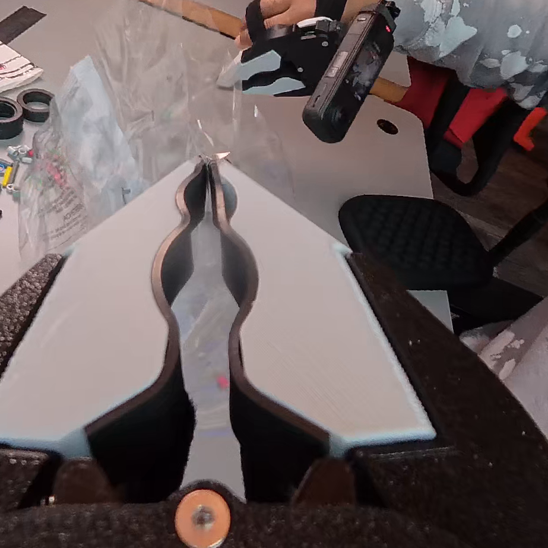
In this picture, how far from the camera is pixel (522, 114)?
Approximately 110.7 cm.

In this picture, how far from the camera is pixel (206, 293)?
Approximately 20.3 cm.

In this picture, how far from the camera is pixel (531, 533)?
Approximately 6.3 cm.

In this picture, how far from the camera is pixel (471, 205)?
Approximately 207.7 cm.

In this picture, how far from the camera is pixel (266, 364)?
Approximately 7.7 cm.

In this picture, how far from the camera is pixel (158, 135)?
Approximately 15.5 cm.

